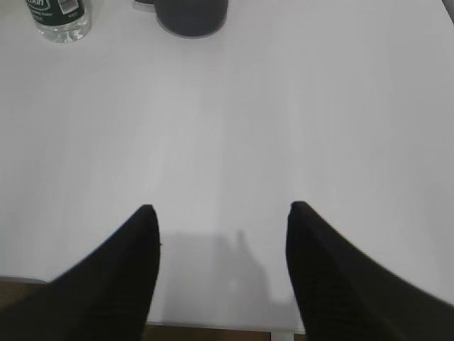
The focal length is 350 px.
Question: Gripper needs to face the dark green label. What's the shift across and up/down (cm)?
Answer: left: 17; up: 6

Question: Report the distance the dark green label lies ahead of the fingertips along the gripper's heading. Give it in cm. Digits only.
Answer: 29

